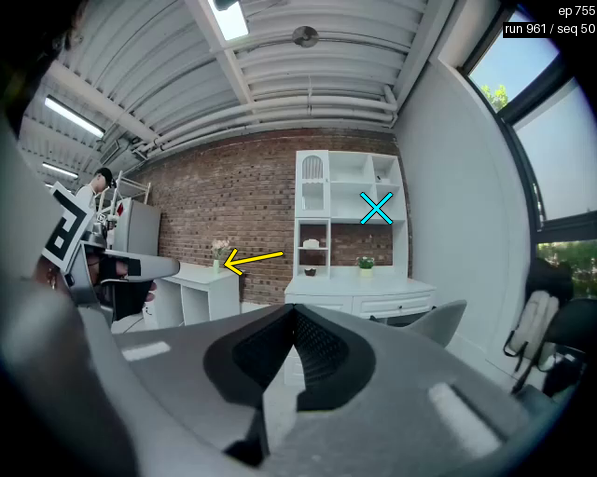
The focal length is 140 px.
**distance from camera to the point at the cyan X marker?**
It's 1084 mm away.

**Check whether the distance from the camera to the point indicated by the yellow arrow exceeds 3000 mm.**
No.

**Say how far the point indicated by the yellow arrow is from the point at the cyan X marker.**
I'd say 1630 mm.

